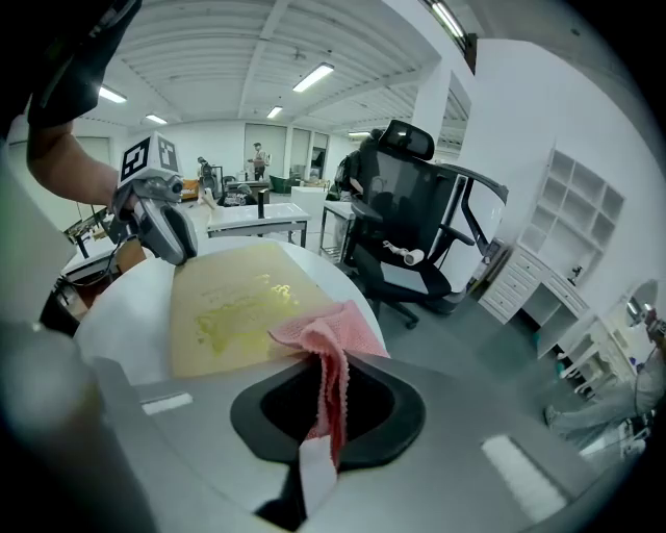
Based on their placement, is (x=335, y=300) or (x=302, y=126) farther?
(x=302, y=126)

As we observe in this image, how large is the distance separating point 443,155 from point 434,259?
4.566 metres

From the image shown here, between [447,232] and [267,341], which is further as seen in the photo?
[447,232]

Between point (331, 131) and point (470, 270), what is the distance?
6.116 metres

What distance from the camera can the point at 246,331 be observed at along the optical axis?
12.1 cm

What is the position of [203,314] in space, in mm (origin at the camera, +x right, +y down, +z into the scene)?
(-122, 43, 122)

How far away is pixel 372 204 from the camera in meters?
0.896

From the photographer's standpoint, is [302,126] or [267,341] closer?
[267,341]

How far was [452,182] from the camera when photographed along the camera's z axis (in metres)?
0.819

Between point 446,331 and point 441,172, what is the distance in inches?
47.07

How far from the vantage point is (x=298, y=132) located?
4.194 meters

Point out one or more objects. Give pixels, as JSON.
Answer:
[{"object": "low white drawer cabinet", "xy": [524, 276]}, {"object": "smooth grey floor", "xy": [489, 334]}]

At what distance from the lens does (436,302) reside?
3.777 feet

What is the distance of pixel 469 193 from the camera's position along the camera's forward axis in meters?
0.760

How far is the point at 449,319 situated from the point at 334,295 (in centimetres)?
141.6

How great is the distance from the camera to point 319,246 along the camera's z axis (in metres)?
1.954

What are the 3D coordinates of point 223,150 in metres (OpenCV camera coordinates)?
(-3.246, -3.592, 3.451)

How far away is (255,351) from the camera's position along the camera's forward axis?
11.0 cm
